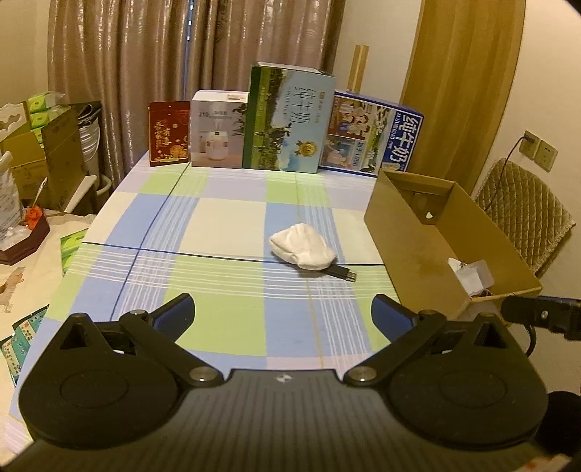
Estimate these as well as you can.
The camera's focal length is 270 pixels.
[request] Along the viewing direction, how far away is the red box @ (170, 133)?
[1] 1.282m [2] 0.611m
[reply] [2]
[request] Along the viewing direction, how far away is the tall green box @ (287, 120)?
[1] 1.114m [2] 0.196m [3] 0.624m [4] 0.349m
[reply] [3]
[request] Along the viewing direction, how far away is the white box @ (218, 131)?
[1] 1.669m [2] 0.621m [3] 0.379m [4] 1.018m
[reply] [2]
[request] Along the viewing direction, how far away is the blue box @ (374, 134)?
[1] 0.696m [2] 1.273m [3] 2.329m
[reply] [1]
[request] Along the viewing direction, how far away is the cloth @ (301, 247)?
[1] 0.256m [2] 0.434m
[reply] [2]
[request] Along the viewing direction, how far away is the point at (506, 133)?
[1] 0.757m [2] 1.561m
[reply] [1]
